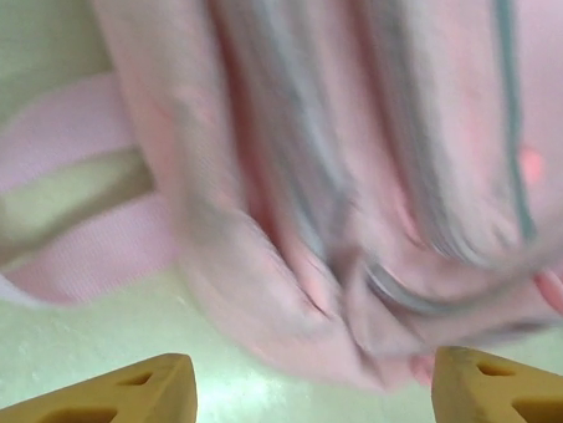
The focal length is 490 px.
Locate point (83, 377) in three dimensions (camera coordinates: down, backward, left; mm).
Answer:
(59, -178, 70)

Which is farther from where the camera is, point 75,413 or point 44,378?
point 44,378

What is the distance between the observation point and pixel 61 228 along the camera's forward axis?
0.169 meters

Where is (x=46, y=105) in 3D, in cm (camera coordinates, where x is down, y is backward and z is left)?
(-3.5, -16.3, 7.7)

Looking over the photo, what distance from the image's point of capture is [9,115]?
0.158 metres

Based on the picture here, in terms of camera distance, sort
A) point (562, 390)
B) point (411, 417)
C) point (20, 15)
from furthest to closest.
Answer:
point (411, 417) > point (20, 15) > point (562, 390)

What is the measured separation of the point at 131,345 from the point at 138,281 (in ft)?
0.079

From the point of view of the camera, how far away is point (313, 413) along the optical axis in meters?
0.237

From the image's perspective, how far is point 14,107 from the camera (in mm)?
158

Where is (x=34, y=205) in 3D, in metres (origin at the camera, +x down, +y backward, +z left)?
(-0.002, -0.164, 0.081)

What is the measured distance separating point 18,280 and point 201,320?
69mm

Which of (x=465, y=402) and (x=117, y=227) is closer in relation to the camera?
(x=465, y=402)

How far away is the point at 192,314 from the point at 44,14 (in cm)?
11.9

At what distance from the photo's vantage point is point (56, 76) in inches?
6.44

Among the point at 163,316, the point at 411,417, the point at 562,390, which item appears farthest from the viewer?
the point at 411,417

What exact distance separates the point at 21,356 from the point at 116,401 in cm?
11.3

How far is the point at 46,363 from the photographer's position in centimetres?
17.1

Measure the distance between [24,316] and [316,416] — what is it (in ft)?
0.461

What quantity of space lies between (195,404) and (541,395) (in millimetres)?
63

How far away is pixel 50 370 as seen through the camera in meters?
0.172

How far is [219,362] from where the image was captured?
0.679 ft

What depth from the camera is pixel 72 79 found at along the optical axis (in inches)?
6.55
